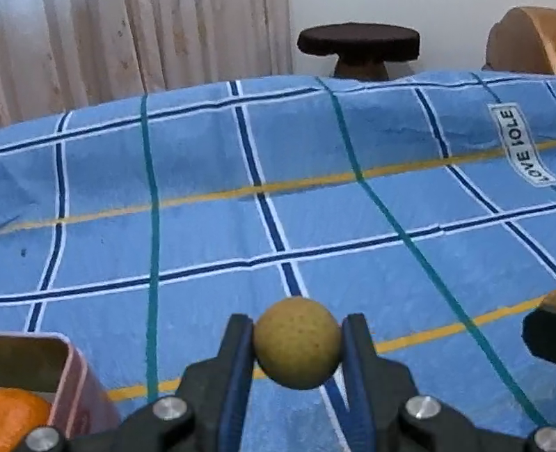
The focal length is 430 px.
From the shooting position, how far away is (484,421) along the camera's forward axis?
0.150 meters

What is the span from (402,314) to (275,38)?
2.263 meters

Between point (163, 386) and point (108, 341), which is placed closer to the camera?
point (163, 386)

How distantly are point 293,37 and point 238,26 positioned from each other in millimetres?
571

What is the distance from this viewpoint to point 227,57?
1.880 meters

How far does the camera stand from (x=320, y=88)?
340mm

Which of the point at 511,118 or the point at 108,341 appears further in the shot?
the point at 511,118

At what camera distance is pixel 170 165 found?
0.319m

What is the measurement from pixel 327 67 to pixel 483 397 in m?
2.386

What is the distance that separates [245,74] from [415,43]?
0.845m

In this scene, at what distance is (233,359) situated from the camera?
9.8 cm

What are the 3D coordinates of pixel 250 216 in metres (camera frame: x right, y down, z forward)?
(-0.019, -0.007, 0.292)

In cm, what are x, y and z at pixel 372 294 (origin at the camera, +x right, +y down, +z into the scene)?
(5.0, 3.6, 22.1)

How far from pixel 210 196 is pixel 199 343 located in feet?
0.446

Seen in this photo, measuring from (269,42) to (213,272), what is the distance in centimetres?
215.3

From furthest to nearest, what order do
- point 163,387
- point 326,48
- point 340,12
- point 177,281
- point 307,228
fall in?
point 340,12 → point 326,48 → point 307,228 → point 177,281 → point 163,387

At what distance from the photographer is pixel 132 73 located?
1250 millimetres

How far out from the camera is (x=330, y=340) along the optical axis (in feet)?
0.364

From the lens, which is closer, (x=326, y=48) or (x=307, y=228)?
(x=307, y=228)

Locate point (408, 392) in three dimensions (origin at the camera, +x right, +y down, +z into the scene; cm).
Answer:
(2.8, 3.6, 8.4)

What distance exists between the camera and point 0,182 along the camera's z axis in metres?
0.307

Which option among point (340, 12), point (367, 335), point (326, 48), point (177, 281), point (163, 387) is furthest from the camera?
point (340, 12)

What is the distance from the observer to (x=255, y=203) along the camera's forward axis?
0.304m
